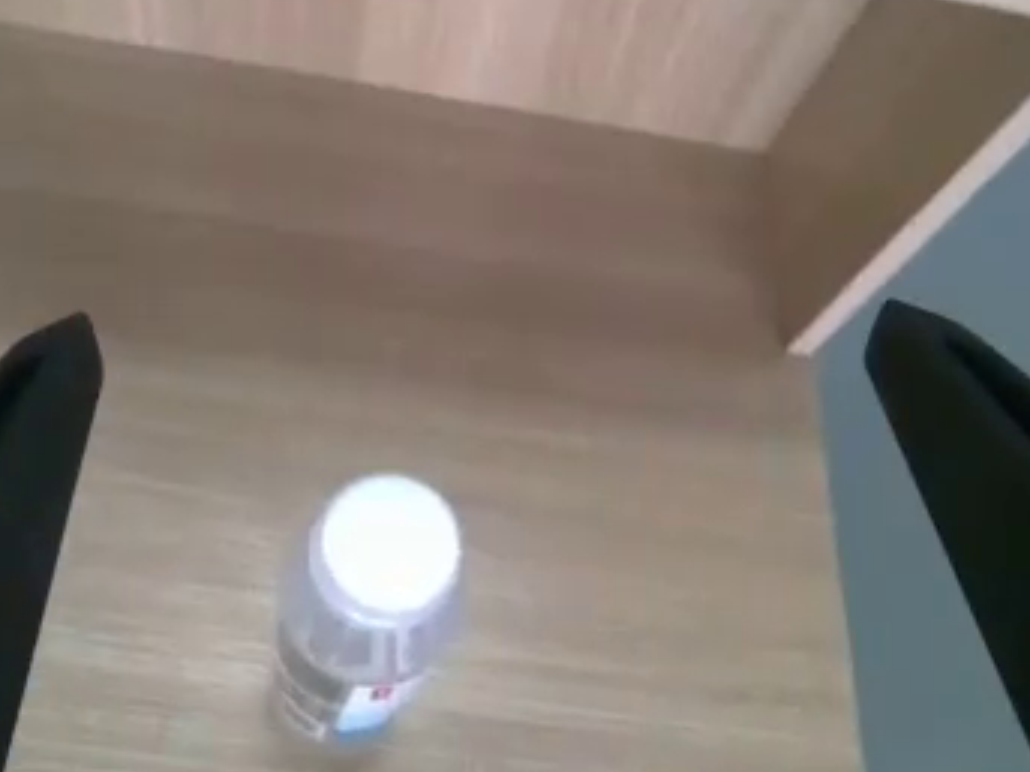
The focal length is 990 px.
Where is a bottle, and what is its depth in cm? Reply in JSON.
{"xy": [367, 599], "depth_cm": 25.6}
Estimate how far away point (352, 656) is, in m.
0.276
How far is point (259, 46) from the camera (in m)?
0.578
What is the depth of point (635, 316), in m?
0.564
